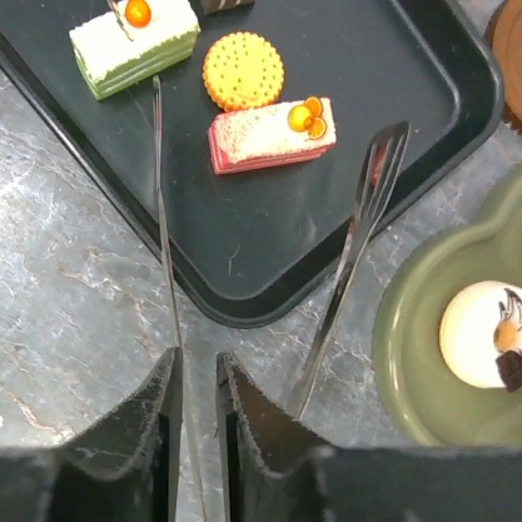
How far am I from the pink cake at 254,138, measured at the fingertips? Write numbers in words. Answer: six inches
how far do I still have to push forward to be even with the small pastry at 495,324
Write numbers in words. Answer: four inches
Tell me whether the small pastry at 495,324 is left or right of the end effector. Answer: right
